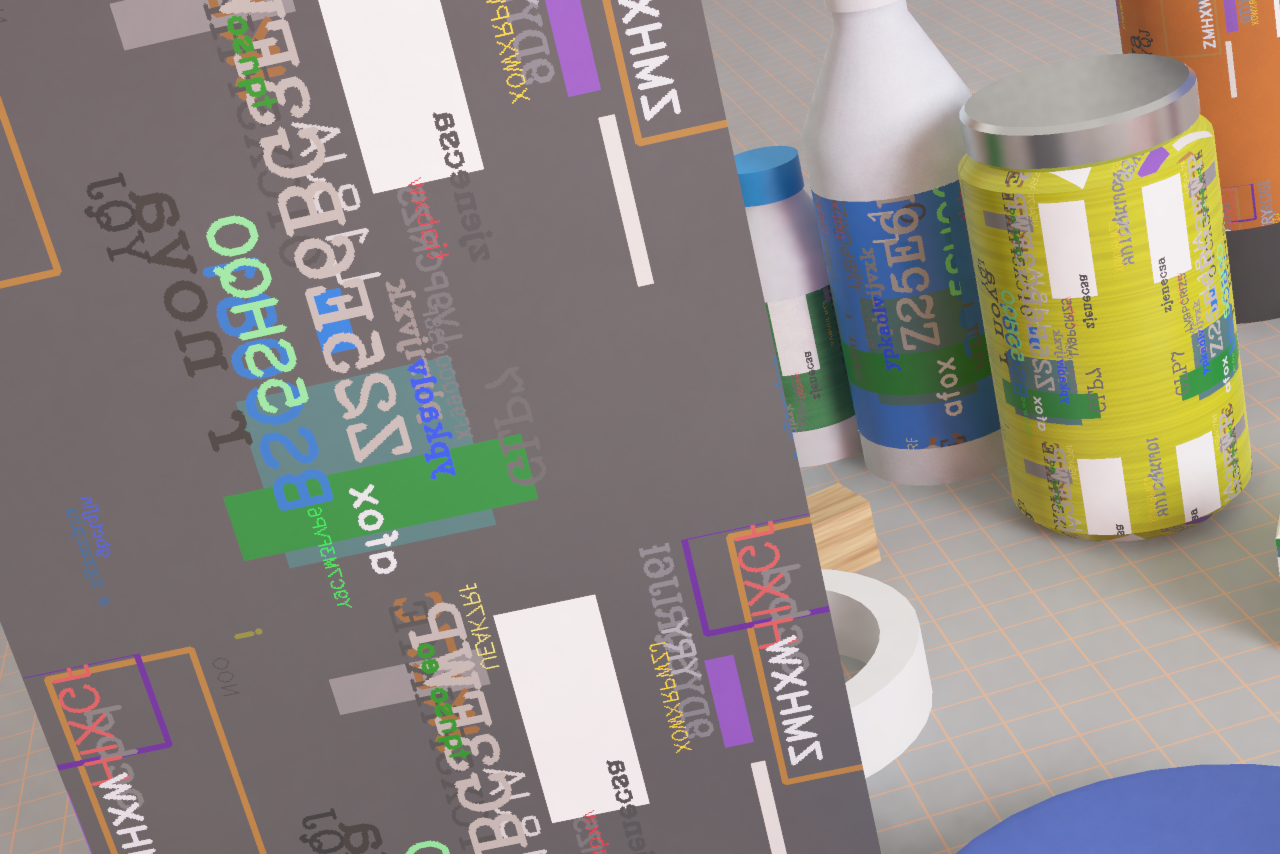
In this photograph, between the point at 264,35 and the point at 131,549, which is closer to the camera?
the point at 264,35

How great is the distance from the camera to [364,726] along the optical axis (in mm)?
507

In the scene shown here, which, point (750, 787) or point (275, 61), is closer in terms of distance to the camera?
point (275, 61)

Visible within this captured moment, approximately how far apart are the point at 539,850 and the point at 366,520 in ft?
0.325

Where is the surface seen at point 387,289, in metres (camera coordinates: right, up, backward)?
(-0.056, 0.030, -0.463)

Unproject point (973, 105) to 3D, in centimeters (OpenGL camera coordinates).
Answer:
(10.8, 10.5, -68.4)

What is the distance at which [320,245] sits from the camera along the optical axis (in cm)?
45.9

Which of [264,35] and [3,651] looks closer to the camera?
[264,35]

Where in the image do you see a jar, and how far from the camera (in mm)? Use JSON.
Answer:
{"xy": [1106, 295], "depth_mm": 661}

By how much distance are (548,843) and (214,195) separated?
0.595ft

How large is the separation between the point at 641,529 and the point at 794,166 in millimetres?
321

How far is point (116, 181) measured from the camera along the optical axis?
45.2 cm

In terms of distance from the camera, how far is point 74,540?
0.485m

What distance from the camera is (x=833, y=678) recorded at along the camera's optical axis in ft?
1.655

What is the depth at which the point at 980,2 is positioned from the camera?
140.2 cm

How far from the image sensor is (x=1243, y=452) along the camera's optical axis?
0.703 metres

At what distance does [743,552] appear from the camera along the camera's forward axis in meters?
0.491

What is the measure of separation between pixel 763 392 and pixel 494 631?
8.7 cm
